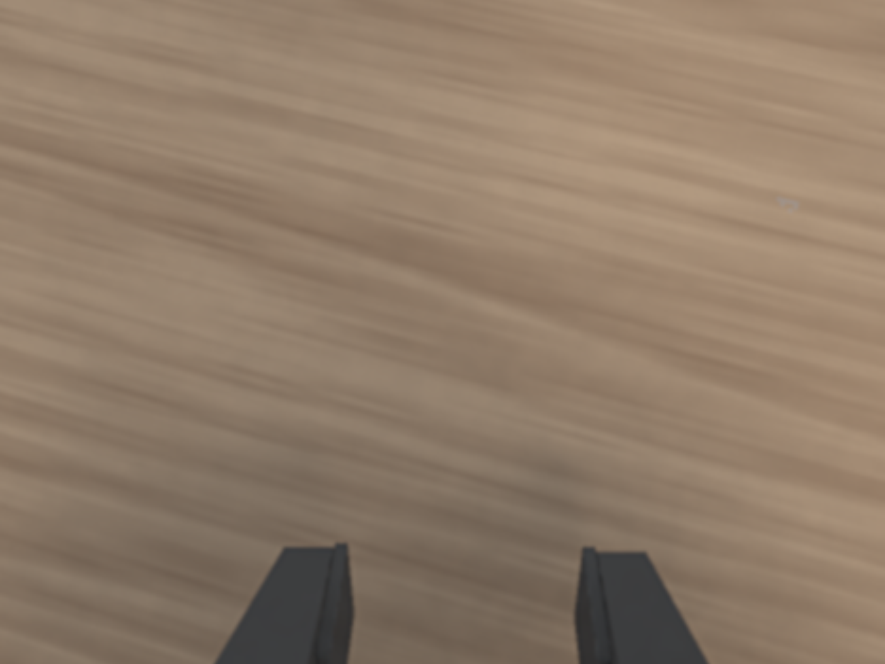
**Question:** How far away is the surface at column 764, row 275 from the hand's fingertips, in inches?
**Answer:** 2.3 inches

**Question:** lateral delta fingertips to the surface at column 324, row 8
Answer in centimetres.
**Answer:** Left: 2.2 centimetres

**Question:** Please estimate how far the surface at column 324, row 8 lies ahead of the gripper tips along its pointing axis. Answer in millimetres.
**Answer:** 75 millimetres

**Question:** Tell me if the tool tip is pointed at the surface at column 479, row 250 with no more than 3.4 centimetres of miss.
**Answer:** Yes

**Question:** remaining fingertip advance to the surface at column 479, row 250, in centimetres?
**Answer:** 4.4 centimetres

